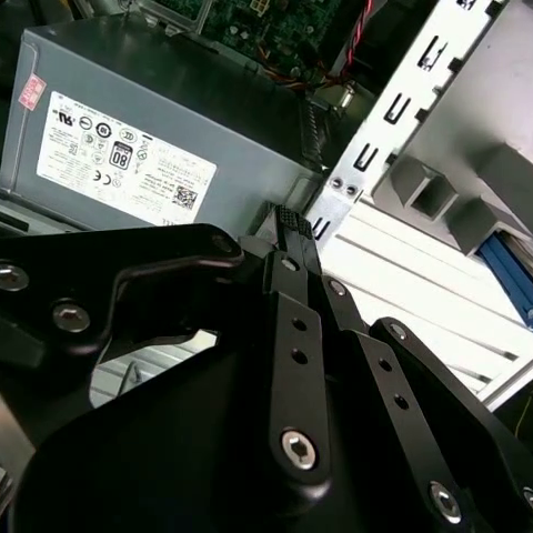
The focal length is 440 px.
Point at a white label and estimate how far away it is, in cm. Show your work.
Pixel: (101, 158)
Edge pixels: (44, 132), (201, 200)
Size in the image = sqrt((201 - 44)^2 + (200 - 132)^2) = 171 px
Real size: about 7.7 cm
Depth = focal length * real size / size in the image = 440 * 7.7 / 171 = 19.8 cm
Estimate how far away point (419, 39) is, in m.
0.156
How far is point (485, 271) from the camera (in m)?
0.408
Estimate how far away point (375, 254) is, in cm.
40.5
